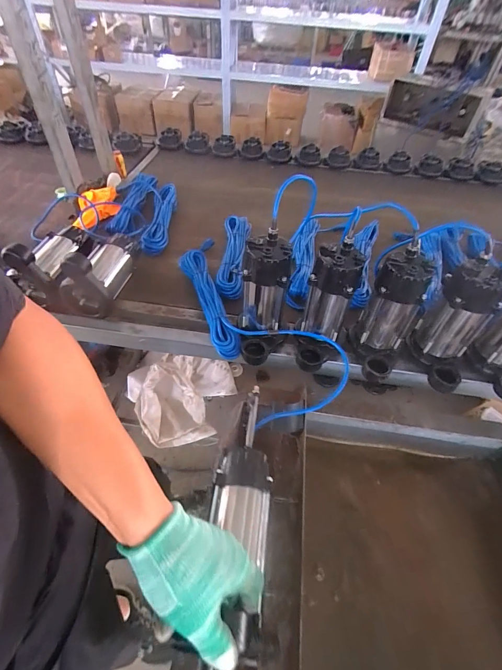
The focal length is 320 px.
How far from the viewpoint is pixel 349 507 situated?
0.636 metres

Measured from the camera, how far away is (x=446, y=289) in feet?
2.005

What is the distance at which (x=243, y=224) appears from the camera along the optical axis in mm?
998

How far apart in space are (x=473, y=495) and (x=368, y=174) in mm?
1218

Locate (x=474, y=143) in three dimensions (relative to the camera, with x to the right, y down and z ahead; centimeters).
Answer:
(138.3, -118.5, 197.8)

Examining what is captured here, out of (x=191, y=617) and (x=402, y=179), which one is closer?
(x=191, y=617)

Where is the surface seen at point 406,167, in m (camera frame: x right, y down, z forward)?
(0.645, -0.695, 1.326)

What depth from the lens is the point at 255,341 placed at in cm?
69.9

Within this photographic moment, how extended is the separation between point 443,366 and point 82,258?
0.796m

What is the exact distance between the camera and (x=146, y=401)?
119.1 cm

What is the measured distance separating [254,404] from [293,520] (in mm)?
191

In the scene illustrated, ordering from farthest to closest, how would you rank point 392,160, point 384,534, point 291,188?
point 392,160, point 291,188, point 384,534

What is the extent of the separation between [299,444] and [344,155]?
4.059 feet

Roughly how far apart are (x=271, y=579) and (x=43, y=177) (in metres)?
1.685

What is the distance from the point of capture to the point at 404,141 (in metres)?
2.031

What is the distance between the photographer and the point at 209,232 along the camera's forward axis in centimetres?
111.3

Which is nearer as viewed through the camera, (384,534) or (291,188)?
(384,534)

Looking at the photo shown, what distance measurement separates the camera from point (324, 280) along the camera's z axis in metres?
0.599

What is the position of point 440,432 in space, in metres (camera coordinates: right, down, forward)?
(0.369, 0.190, 0.623)

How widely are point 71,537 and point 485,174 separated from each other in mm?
1694

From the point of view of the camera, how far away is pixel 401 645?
0.579 meters

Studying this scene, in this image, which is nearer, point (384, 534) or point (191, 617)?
point (191, 617)

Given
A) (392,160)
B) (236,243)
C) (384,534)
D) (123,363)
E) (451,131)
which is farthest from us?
(451,131)
